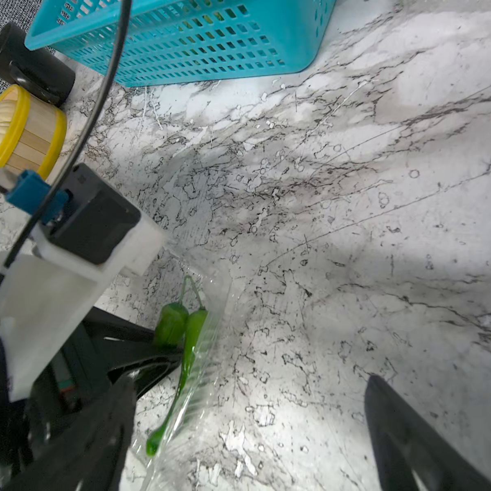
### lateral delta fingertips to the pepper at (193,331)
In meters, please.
I'd say 0.040 meters left.

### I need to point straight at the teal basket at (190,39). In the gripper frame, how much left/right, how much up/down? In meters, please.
It's 0.052 meters left and 0.124 meters up.

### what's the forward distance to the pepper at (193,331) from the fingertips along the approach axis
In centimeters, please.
8.1 centimeters ahead.

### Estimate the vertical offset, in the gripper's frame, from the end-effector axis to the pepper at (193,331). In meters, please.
It's 0.051 meters down.

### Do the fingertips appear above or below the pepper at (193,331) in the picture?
The fingertips appear below the pepper at (193,331) in the picture.

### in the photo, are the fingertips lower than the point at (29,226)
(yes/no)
Yes.

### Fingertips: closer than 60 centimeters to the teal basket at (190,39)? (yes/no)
yes

